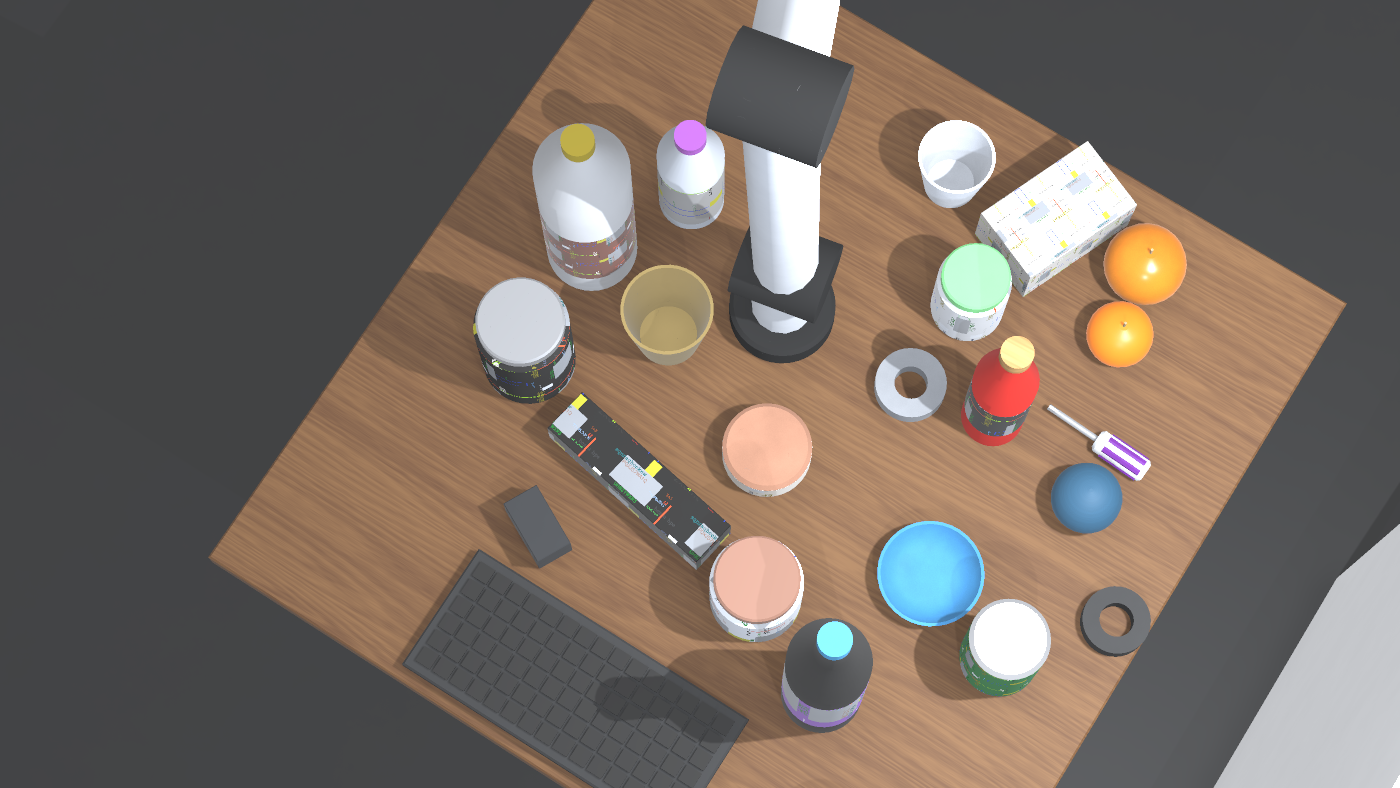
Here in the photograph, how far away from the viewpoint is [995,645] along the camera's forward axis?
8.307 ft

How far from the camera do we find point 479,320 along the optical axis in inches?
101.41

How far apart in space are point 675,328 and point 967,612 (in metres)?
0.393

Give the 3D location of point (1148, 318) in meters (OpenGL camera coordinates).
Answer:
(0.426, 0.072, -2.677)

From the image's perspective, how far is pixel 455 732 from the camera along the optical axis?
3527 millimetres

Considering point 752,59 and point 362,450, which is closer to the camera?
point 752,59

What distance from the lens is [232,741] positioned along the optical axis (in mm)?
3525

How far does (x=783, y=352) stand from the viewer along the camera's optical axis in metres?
2.680

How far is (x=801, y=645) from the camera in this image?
2430 mm

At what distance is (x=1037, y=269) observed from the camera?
8.744 ft

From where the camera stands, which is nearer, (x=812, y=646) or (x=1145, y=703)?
(x=812, y=646)

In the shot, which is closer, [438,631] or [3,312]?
[438,631]

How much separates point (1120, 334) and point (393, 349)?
696 millimetres

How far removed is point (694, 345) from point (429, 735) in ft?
3.513

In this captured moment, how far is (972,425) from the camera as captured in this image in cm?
265.5

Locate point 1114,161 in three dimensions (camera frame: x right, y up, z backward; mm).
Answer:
(546, 307, -3712)

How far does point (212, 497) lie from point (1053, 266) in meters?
1.351
